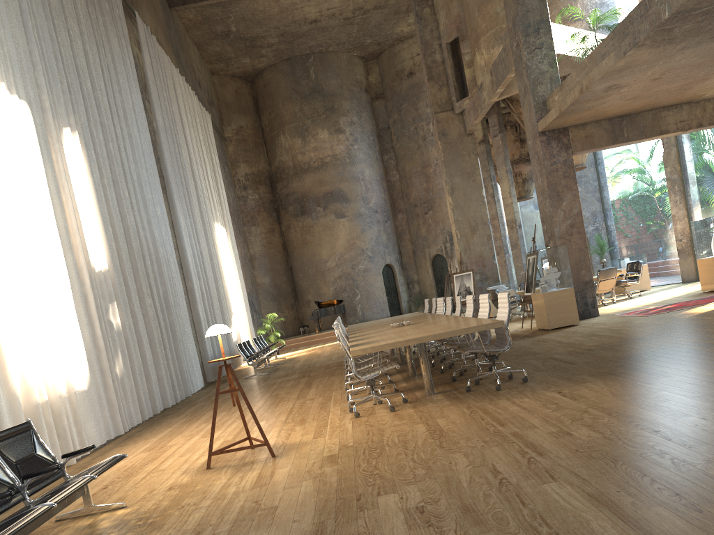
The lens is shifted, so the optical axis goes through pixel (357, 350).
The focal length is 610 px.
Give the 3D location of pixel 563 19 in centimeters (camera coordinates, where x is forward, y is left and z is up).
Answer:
(1472, -495, 796)

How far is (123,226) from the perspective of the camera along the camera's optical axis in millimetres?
10276

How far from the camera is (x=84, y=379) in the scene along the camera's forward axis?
7667 mm

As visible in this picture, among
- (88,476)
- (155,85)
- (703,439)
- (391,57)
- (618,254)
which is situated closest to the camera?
(703,439)

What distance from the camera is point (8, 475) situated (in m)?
4.19

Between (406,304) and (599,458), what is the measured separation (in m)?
23.5

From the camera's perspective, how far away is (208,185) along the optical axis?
1872 cm

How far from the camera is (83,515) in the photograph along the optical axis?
483cm

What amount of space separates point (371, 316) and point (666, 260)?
17835mm

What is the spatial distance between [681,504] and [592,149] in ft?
36.0

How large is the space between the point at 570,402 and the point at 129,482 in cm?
408

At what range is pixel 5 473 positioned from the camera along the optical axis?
417 cm

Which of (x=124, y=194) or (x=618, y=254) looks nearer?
(x=124, y=194)

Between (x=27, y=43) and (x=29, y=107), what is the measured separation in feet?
3.71

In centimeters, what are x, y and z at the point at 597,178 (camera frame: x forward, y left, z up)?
(1868, -732, 524)

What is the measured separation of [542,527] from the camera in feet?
9.62

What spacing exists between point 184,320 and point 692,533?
11.6m

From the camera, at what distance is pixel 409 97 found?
84.6ft

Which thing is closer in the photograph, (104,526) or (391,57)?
(104,526)

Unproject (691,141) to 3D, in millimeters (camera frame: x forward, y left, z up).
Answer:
(35997, -19641, 12302)

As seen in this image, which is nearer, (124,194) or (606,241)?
(124,194)

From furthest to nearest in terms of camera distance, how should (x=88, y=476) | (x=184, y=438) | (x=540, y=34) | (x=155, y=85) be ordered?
(x=155, y=85), (x=540, y=34), (x=184, y=438), (x=88, y=476)

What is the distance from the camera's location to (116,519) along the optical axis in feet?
14.9
